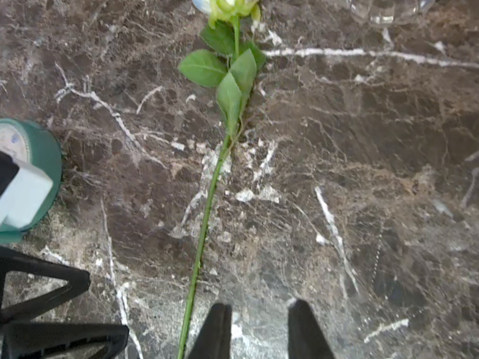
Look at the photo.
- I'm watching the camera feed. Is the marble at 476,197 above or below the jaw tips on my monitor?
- The marble at 476,197 appears above the jaw tips in the photo.
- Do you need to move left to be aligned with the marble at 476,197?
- No.
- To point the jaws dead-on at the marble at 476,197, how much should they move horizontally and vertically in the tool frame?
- It's 0.173 m right and 0.061 m down.
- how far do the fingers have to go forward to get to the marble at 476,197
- Estimated 0.143 m.
